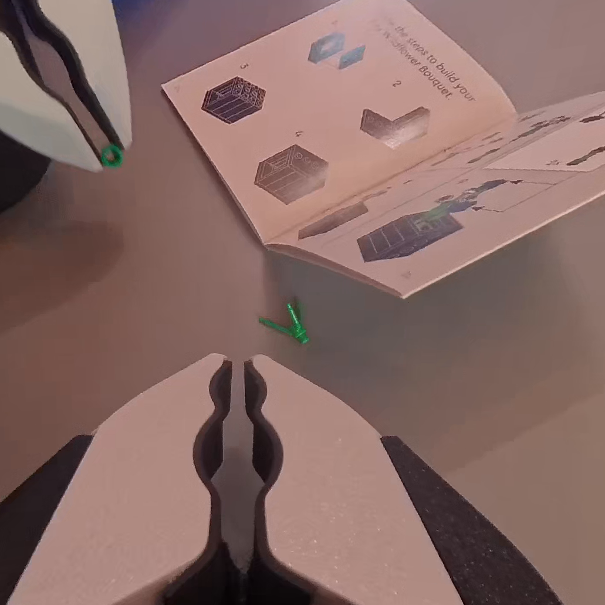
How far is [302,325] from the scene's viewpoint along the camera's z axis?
7.20 inches

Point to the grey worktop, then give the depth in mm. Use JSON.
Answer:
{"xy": [536, 437], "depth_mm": 165}

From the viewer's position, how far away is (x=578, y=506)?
0.155 meters

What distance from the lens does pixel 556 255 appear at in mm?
199

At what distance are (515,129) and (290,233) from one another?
0.086 meters

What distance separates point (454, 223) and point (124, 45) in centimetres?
20.5

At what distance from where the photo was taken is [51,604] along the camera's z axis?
0.178 ft

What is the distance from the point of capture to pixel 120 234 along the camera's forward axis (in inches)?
7.90

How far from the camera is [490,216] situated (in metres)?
0.126

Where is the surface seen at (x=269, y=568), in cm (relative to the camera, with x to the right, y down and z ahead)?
(-0.5, 4.0, 6.4)

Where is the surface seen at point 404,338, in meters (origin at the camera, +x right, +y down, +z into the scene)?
(0.037, 0.015, 0.181)

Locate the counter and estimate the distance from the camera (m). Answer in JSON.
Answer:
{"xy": [536, 498], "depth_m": 0.155}

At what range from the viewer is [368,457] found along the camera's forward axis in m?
0.089

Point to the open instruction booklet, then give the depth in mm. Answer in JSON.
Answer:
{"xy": [353, 144], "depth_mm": 222}

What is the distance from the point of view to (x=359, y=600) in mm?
60

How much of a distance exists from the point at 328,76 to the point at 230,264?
10.4 centimetres
